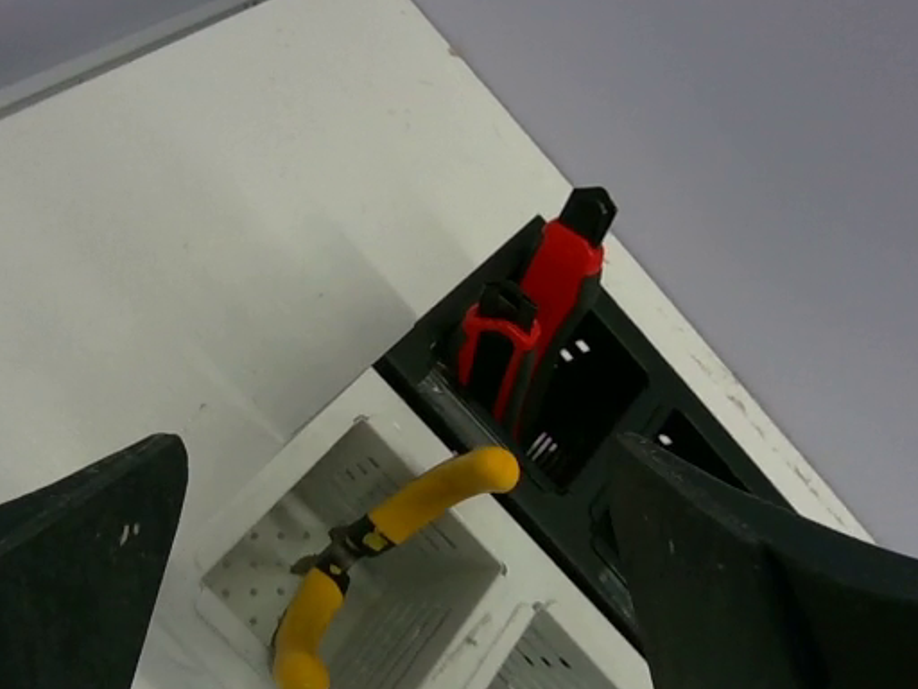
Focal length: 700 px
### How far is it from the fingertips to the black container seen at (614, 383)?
around 18.9 cm

